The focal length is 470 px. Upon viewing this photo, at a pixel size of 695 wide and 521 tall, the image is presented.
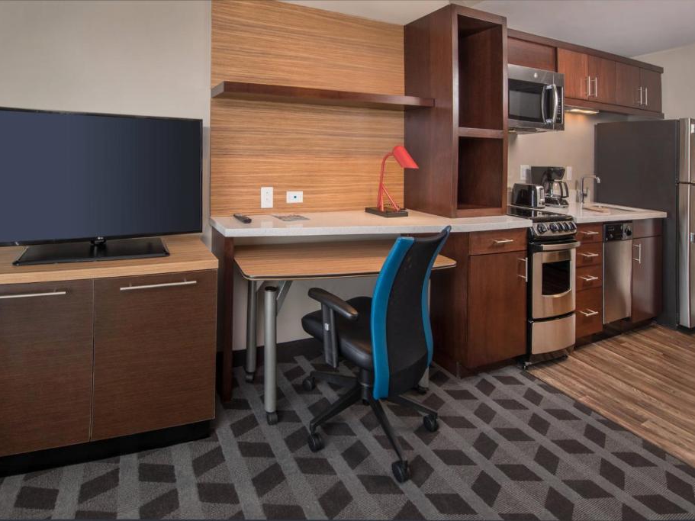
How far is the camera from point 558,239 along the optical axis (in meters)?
3.01

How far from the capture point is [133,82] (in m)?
2.40

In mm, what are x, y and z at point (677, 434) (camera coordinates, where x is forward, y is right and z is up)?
(2256, 1578, -833)

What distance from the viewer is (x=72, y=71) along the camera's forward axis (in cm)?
227

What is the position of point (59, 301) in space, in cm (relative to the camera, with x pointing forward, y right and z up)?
(178, -111, -16)

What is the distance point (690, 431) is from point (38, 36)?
3.67 meters

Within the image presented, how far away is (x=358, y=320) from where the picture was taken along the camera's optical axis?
2.18 metres

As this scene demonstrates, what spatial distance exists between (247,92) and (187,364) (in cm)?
139

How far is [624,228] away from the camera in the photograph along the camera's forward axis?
349 cm

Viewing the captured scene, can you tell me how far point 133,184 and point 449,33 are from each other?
1.96 meters

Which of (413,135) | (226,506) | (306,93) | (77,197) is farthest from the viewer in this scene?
(413,135)

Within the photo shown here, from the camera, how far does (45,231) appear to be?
198cm

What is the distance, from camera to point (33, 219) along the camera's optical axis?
6.39 ft

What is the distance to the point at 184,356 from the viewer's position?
6.60ft

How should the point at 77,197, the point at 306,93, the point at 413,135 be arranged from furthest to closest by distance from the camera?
1. the point at 413,135
2. the point at 306,93
3. the point at 77,197

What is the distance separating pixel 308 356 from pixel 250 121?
1527 mm

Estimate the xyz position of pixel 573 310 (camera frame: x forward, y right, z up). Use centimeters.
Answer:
(313, 150, -34)

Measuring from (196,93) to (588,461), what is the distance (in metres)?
2.65

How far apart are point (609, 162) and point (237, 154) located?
327 cm

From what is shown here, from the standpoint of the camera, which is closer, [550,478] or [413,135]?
[550,478]

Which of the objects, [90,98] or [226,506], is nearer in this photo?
[226,506]

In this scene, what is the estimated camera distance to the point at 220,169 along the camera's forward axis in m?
2.70

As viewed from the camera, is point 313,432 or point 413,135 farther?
point 413,135
